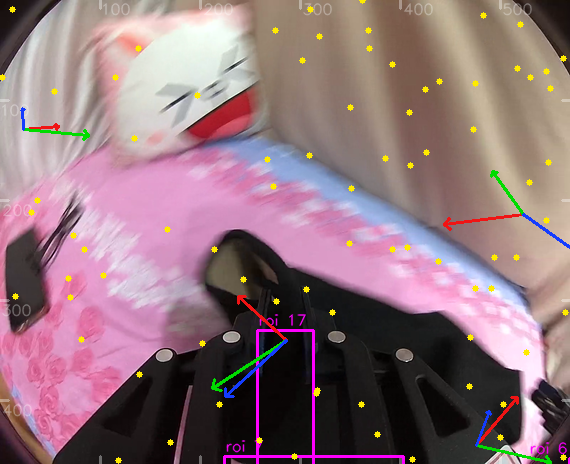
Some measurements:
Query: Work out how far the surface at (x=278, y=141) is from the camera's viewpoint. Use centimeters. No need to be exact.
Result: 51
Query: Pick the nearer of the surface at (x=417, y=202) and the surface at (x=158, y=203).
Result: surface at (x=158, y=203)
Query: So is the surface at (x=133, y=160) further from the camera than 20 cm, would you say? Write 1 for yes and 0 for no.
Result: 1
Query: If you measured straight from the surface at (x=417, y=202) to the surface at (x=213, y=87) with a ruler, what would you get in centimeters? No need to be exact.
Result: 48
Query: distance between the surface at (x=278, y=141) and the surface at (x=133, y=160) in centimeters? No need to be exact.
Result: 34
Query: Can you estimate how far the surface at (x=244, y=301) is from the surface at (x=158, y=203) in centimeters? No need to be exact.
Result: 21
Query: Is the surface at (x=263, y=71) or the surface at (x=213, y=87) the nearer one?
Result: surface at (x=213, y=87)
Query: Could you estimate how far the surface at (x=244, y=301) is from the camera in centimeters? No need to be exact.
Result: 17
